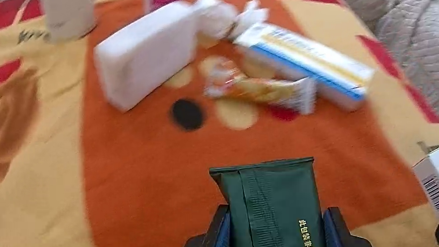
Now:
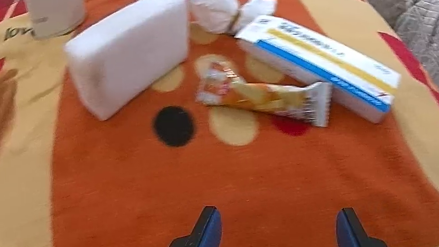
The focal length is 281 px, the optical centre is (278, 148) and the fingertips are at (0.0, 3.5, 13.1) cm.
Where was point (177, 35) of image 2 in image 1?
[188, 40]
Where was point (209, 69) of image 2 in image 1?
[214, 68]
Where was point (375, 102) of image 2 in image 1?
[349, 94]
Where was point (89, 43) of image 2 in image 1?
[119, 45]
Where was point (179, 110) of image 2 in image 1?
[190, 102]
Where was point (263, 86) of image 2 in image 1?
[259, 81]
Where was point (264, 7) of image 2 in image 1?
[258, 16]
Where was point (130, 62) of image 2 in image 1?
[151, 62]
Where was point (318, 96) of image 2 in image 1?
[304, 89]
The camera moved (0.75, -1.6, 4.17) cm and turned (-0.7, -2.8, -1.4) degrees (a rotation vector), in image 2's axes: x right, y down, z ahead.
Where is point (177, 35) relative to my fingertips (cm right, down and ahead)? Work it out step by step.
Match in image 1: (188, 40)
Lens distortion: noticeable, but triangulation still works here
With the camera's turn undone = (188, 40) rotated by (0.7, 2.8, 1.4) degrees = (205, 36)
Shift in x = 205 - 177 = 28 px
Pixels from centre = 205 - 278 = -73 px
Depth = (focal length · move right - pixels from centre · move ahead) / shift = (281 · 0.75 - (-73) · 4.17) / 28 = (210.75 - (-304.41)) / 28 = 515.16 / 28 = 18.4 cm
Right of the camera ≈ -7.4 cm
Down from the camera ≈ -8.3 cm
Offset = (right, down, depth) - fingertips = (-7.4, -8.3, 18.4) - (0.0, 3.5, 13.1) = (-7.4, -11.8, 5.3) cm
Between the fingers? no
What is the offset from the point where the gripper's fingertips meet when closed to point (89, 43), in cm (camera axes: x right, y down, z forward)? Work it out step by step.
Match in image 1: (119, 45)
Lens distortion: too large to triangulate
Depth ≈ 12.5 cm
Right of the camera ≈ -10.8 cm
Down from the camera ≈ -6.0 cm
Offset = (right, down, depth) - fingertips = (-10.8, -6.0, 12.5) - (0.0, 3.5, 13.1) = (-10.8, -9.5, -0.6) cm
Between the fingers? no
